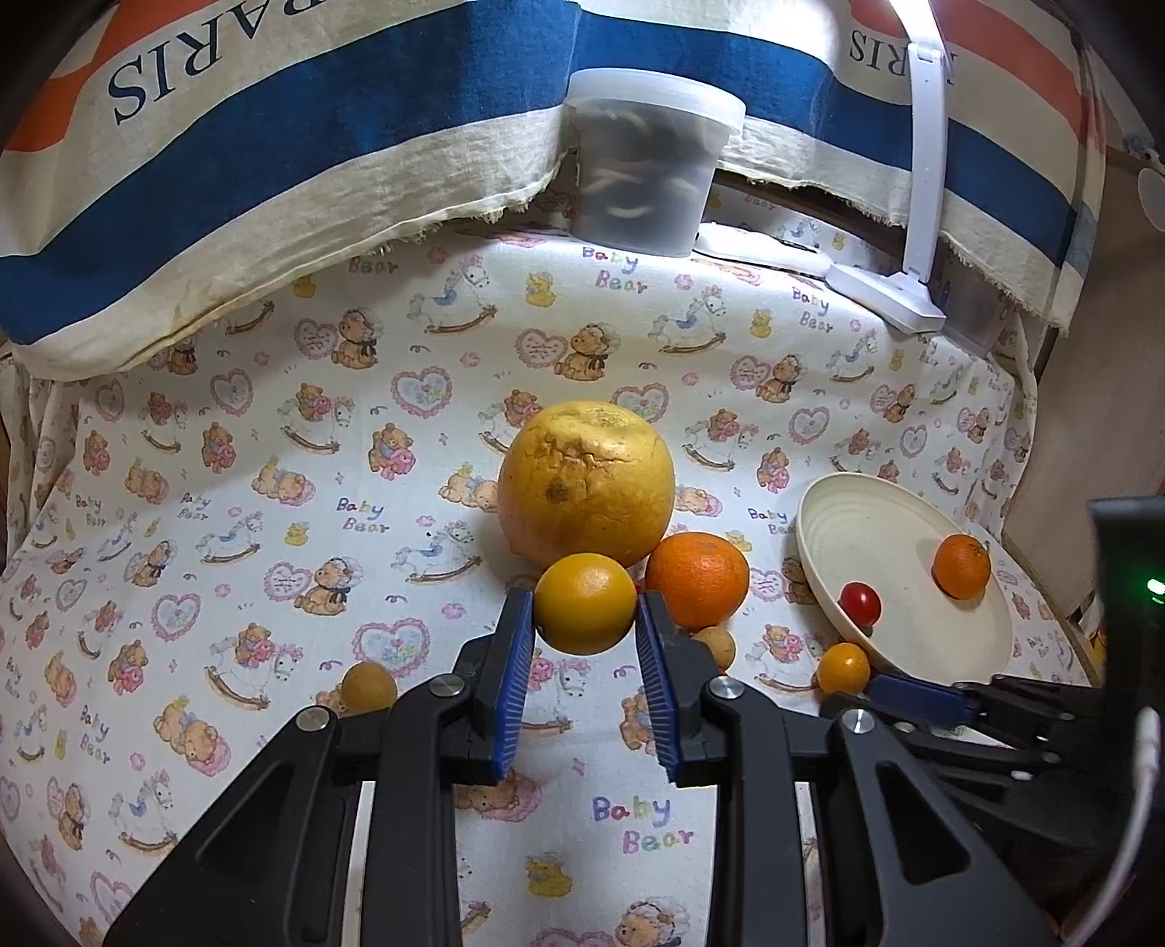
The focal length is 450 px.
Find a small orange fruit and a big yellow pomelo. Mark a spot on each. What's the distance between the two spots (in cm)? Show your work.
Small orange fruit: at (843, 669), depth ≈ 17.0 cm
Big yellow pomelo: at (588, 475), depth ≈ 18.5 cm
Difference across the image ≈ 15.0 cm
Depth difference = 18.5 - 17.0 = 1.5 cm
Total distance = sqrt(difference across the image^2 + depth difference^2) = sqrt(15.0^2 + 1.5^2) = 15.1 cm
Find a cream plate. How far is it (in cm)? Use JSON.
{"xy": [867, 530], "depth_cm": 28.0}
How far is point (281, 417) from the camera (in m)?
0.234
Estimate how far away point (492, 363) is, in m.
0.245
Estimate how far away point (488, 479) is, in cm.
27.0
